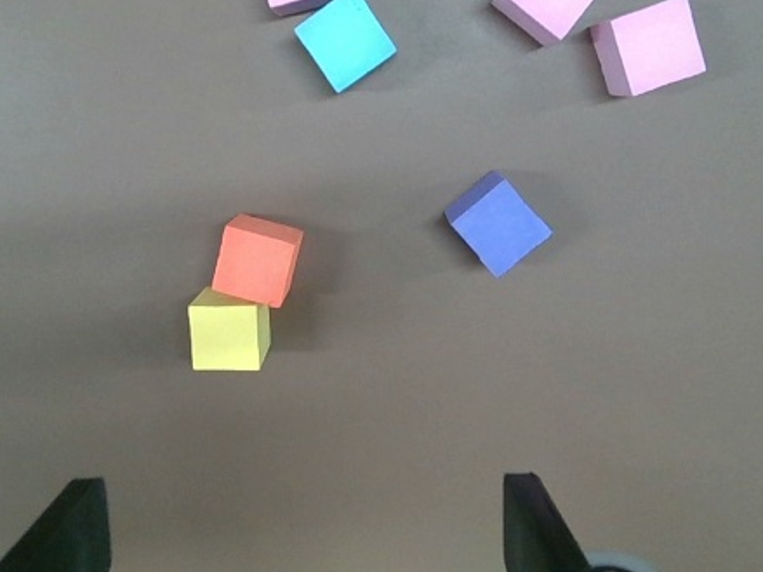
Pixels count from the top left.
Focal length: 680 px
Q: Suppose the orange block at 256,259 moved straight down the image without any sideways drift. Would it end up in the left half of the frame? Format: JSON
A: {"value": "yes"}
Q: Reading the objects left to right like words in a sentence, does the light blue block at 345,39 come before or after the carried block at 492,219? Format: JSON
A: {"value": "before"}
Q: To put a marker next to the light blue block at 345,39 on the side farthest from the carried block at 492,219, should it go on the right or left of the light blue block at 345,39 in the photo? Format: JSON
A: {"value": "left"}
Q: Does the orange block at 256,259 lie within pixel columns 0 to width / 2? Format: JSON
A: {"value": "yes"}
